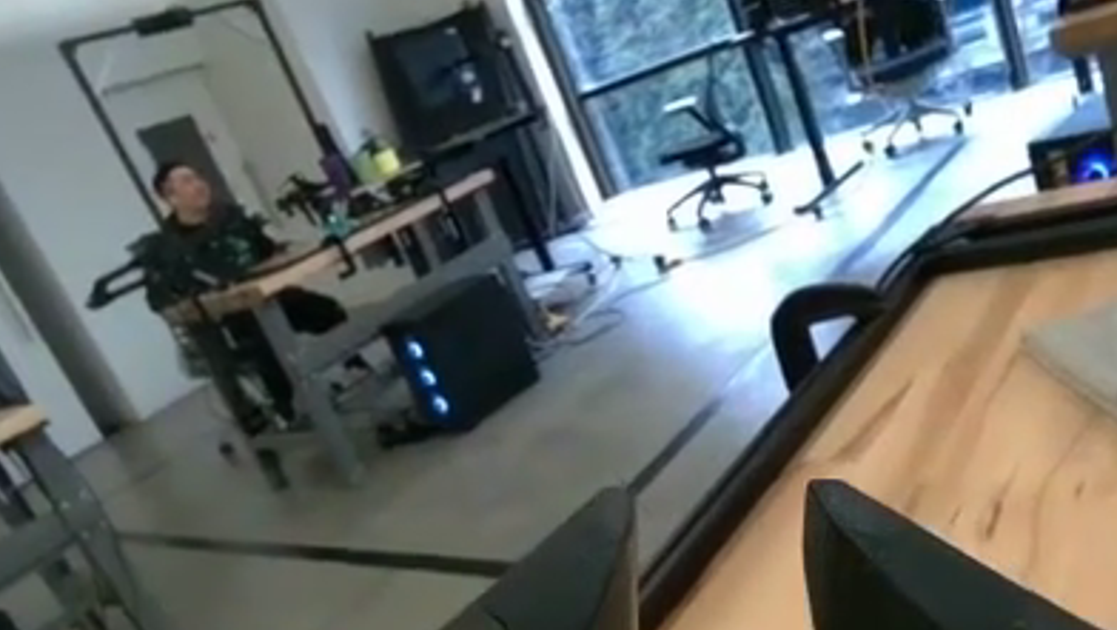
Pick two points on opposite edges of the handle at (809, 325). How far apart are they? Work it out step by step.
Physical span ≈ 8.6 cm
Opposite edges: (778, 354), (853, 285)
Apparent span = √((853 − 778)² + (354 − 285)²) = 102 px
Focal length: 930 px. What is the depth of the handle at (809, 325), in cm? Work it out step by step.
Distance from the camera = focal length × physical span ÷ apparent span = 930 × 8.6 ÷ 102 = 78.4 cm
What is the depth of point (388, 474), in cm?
394.0
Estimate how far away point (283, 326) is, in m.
3.846
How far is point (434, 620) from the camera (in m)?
2.619
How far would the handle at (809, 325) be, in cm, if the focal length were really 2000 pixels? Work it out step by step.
Distance from the camera = focal length × physical span ÷ apparent span = 2000 × 8.6 ÷ 102 = 168.6 cm
